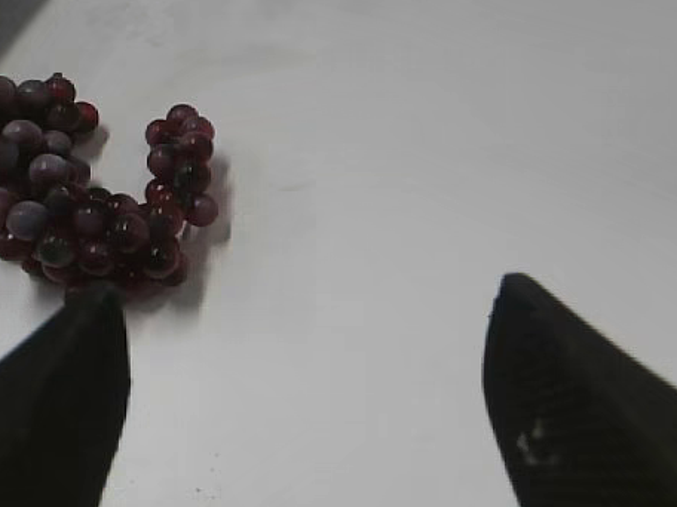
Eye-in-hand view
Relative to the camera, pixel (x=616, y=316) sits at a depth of 37 cm.
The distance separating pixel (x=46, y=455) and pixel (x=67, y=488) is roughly 1 cm.
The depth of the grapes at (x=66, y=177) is 34 cm.
